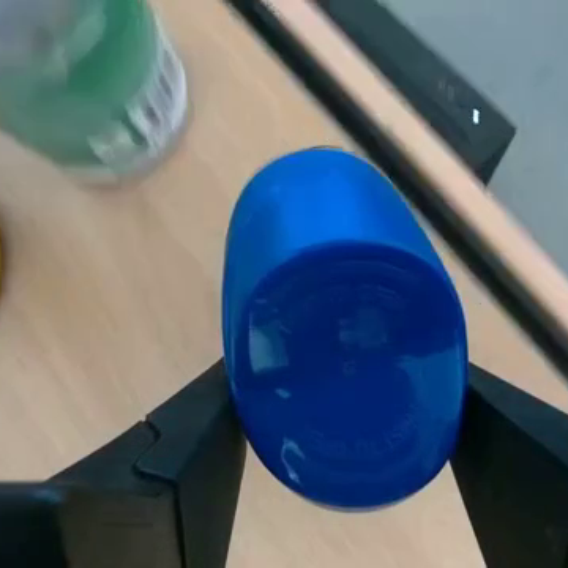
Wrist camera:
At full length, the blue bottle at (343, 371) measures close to 6.4 centimetres.
